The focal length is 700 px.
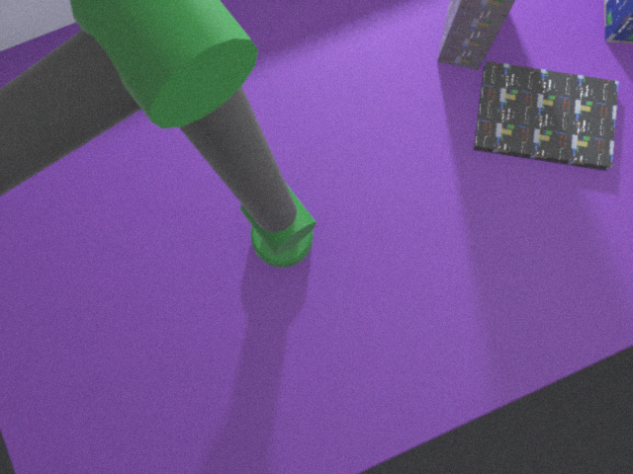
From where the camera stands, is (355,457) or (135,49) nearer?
(135,49)

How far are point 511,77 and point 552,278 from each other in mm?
284

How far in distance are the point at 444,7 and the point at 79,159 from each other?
562mm

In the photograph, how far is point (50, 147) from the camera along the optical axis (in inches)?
14.37

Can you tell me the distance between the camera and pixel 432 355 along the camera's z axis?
0.908 m

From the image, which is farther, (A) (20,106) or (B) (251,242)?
(B) (251,242)

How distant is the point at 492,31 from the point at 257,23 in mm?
333

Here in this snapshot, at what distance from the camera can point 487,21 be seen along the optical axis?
865 mm

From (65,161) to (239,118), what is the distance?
608mm

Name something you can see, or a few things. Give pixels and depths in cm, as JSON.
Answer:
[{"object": "book", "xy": [546, 116], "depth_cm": 95.9}]

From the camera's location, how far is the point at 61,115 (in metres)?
0.347

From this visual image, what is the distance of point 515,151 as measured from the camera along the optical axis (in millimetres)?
949

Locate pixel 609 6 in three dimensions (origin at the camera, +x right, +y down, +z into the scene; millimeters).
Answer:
(417, -329, 993)

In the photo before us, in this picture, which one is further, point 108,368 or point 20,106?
point 108,368

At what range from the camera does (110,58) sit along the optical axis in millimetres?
326

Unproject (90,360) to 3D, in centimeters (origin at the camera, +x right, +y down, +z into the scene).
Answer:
(-29.2, 16.1, 90.2)

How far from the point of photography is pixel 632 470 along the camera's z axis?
5.856 ft

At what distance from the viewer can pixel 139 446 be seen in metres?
0.881
